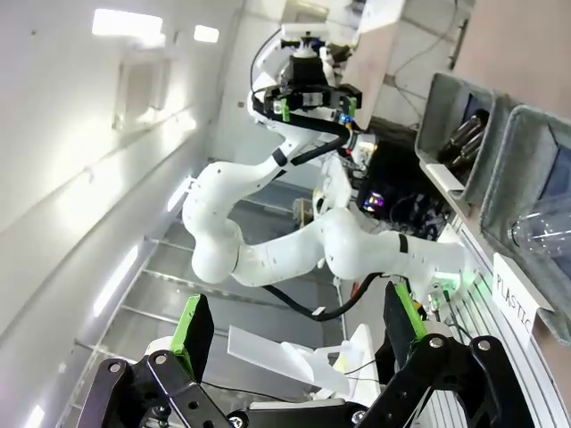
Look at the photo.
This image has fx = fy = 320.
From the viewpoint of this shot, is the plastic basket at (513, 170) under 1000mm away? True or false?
true
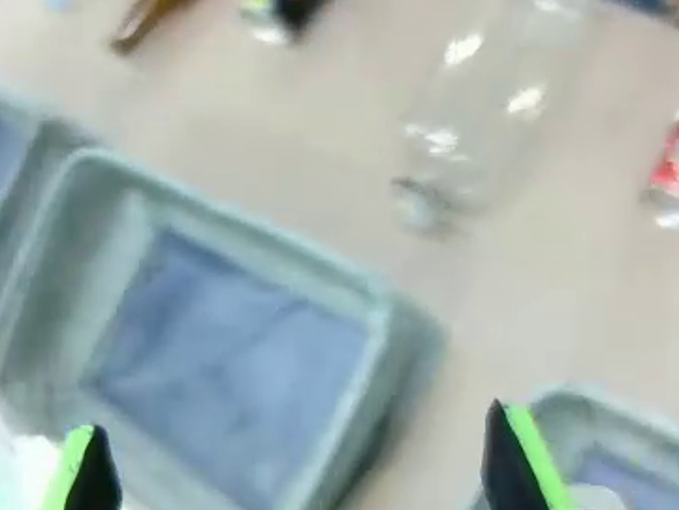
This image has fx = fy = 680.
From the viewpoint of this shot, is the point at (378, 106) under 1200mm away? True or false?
true
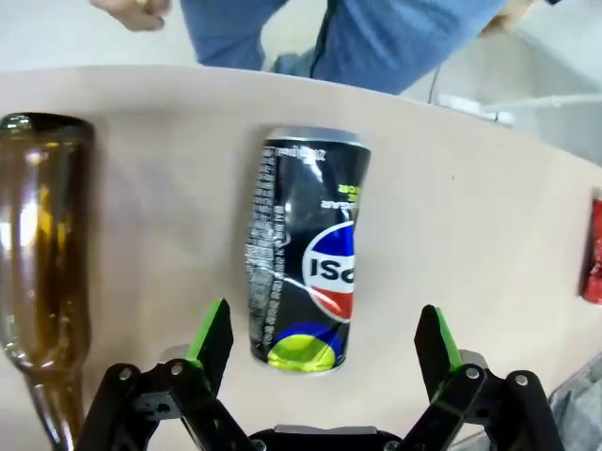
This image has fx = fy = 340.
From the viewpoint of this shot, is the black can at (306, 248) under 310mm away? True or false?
true
